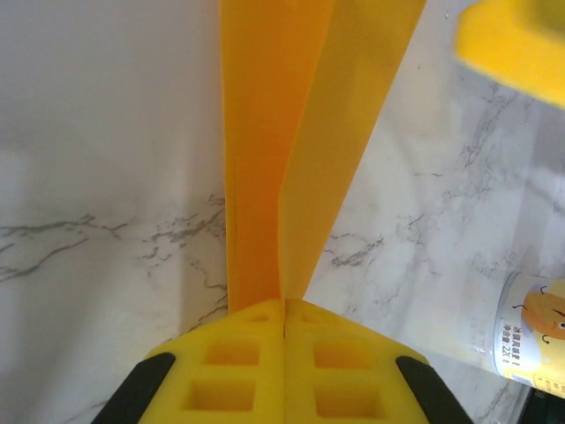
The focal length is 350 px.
**how far apart the paper seen at (291,132) and the point at (252,76)
(in meters) Digits only.**
0.017

**how far apart the point at (510,41) and the point at (448,157)
(in meters) Digits only.**
0.060

**how far apart the point at (421,137) and the point at (57,366)
(in meters) Digits only.**
0.143

**how far apart the point at (353,50) and the point at (471,363)
(in meters) Digits only.**
0.191

